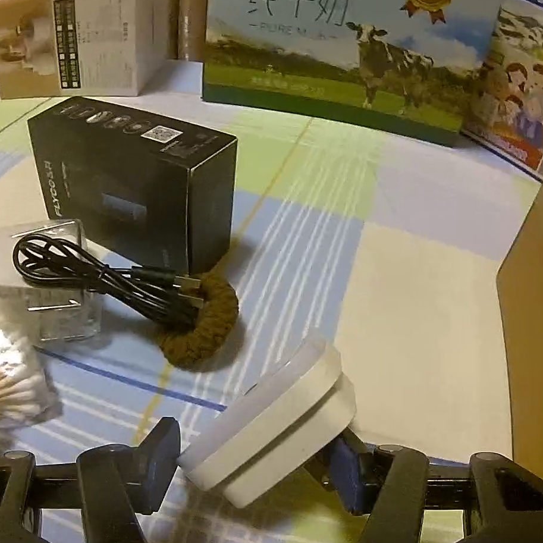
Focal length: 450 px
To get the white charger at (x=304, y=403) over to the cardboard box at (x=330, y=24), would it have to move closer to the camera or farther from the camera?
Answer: farther
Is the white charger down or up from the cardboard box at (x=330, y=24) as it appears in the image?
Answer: down
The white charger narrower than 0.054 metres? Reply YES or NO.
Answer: YES
